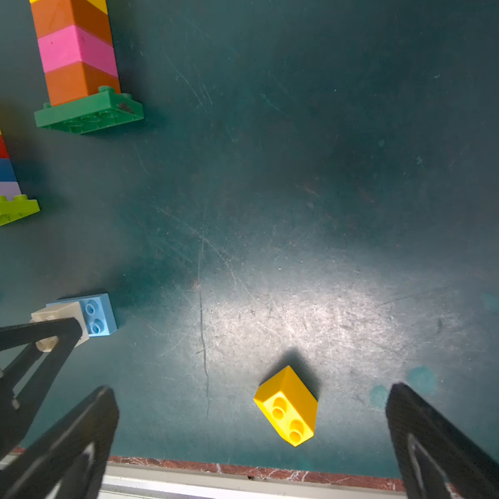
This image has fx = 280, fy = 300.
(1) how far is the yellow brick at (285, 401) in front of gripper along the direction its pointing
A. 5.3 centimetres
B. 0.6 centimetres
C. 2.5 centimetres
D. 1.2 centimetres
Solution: A
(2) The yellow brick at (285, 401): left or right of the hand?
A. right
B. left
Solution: A
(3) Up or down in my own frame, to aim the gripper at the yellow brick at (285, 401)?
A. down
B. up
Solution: A
